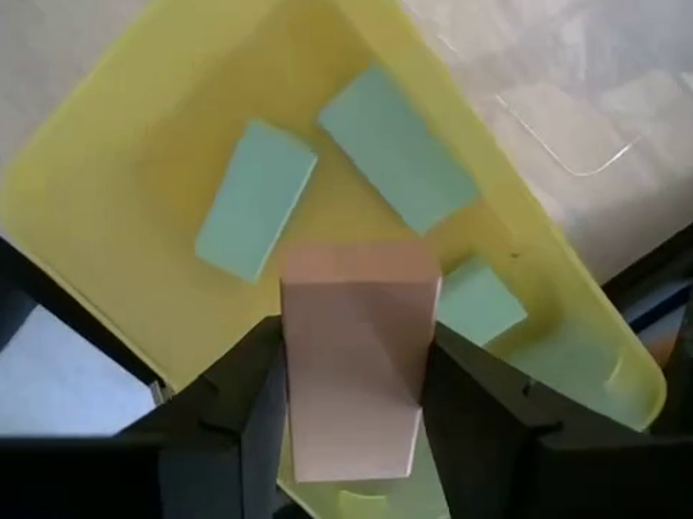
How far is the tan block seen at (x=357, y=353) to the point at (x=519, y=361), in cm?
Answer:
14.9
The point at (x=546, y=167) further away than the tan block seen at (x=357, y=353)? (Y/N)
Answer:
Y.
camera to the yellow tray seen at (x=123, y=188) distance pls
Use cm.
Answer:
19.7
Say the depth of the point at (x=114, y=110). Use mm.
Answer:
186
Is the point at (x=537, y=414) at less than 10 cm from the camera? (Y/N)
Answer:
Y.
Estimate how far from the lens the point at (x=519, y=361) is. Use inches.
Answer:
8.5
